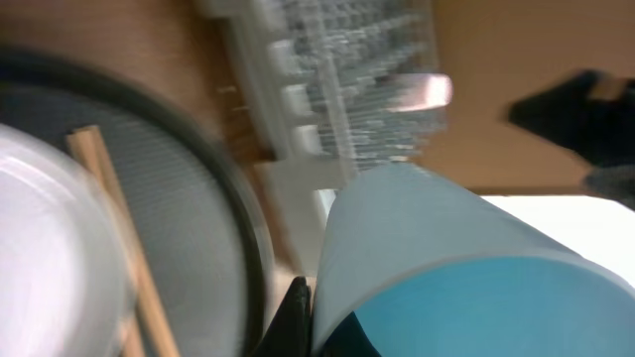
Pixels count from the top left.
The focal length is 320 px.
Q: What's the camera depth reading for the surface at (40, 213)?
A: approximately 182 millimeters
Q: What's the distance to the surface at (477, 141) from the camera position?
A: approximately 835 millimeters
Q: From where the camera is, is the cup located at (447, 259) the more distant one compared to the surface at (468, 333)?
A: no
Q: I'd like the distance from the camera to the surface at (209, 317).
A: approximately 283 millimeters
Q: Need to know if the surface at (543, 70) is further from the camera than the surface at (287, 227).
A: yes
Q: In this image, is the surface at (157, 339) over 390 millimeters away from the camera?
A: no
